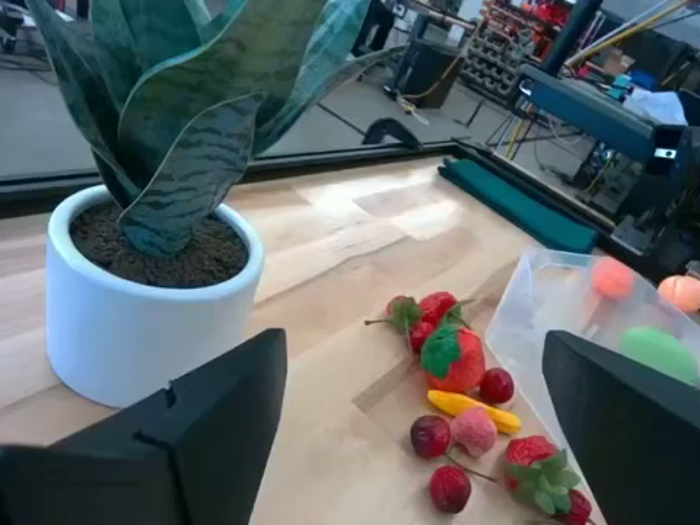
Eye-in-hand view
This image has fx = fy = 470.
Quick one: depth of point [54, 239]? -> About 8.8 inches
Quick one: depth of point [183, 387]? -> About 3.0 inches
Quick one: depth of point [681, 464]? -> About 2.5 inches
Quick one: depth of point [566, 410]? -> About 3.7 inches
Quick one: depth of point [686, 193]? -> About 22.6 inches
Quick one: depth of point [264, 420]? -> About 3.6 inches
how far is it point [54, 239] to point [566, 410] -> About 8.9 inches
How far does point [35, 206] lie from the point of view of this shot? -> About 13.8 inches
